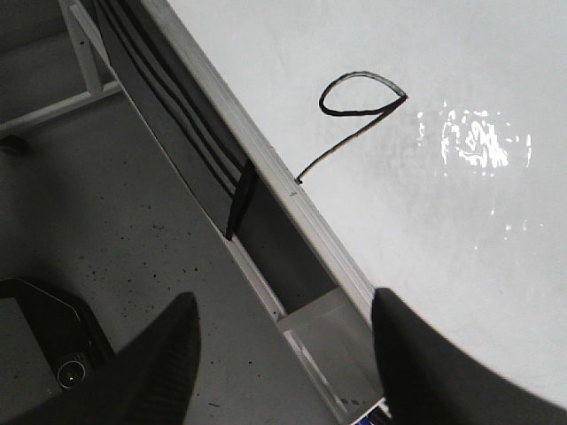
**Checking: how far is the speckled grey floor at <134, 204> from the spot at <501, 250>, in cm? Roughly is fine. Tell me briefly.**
Going straight from the speckled grey floor at <134, 204> to the spot at <501, 250> covers 105 cm.

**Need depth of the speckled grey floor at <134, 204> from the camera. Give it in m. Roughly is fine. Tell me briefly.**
The speckled grey floor at <134, 204> sits 1.16 m from the camera.

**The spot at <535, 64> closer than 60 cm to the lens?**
yes

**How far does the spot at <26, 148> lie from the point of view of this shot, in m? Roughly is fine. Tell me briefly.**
From the viewpoint of this photo, the spot at <26, 148> is 1.15 m away.

